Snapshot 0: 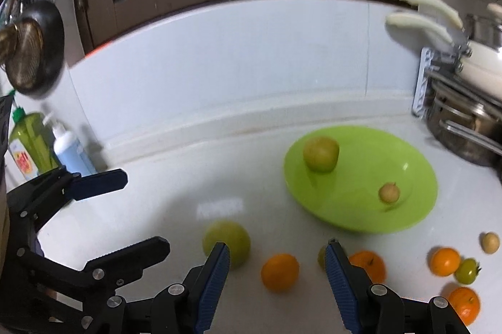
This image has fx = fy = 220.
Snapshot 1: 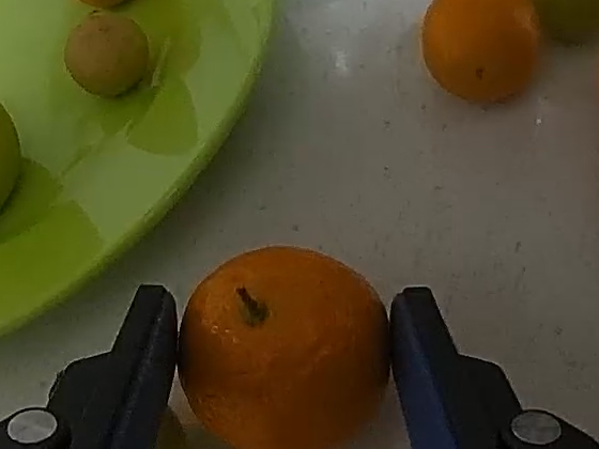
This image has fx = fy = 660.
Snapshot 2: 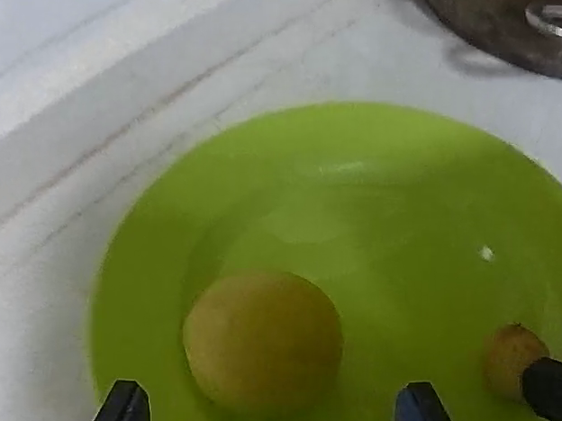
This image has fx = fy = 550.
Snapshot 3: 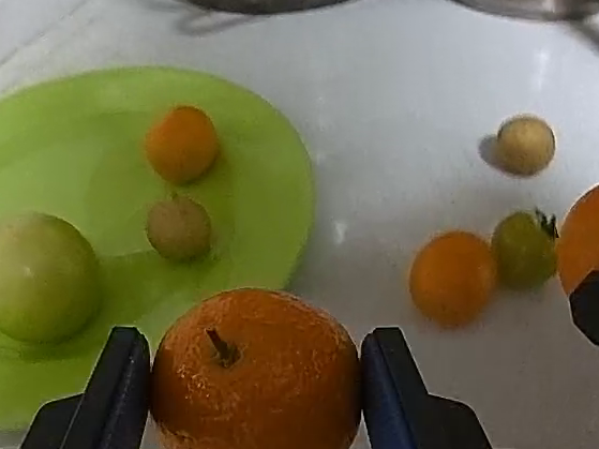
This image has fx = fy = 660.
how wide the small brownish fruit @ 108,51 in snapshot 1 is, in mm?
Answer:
It measures about 25 mm.
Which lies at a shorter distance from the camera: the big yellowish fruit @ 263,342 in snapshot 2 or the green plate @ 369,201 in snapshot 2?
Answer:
Going with the big yellowish fruit.
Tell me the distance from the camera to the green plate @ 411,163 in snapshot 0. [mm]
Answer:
Estimated at 296 mm.
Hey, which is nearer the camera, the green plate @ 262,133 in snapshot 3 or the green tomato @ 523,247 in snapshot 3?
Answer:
I'd say the green tomato.
